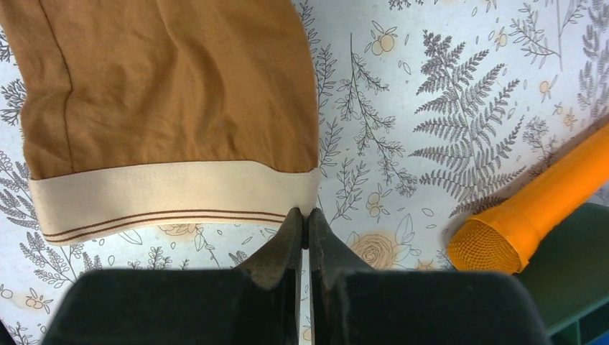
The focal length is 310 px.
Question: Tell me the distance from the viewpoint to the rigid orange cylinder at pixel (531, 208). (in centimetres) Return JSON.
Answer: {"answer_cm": 22.3}

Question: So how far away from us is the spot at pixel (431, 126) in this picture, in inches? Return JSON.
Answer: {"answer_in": 8.7}

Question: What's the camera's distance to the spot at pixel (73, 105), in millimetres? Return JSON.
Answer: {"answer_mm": 156}

